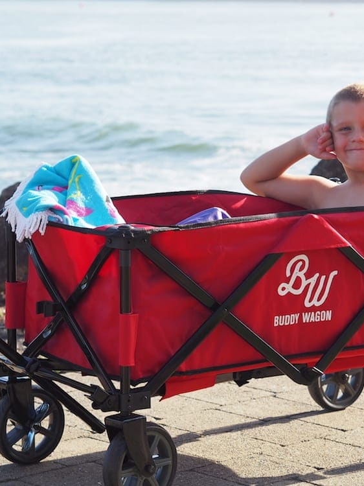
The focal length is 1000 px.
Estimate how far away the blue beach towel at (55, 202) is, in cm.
301.6
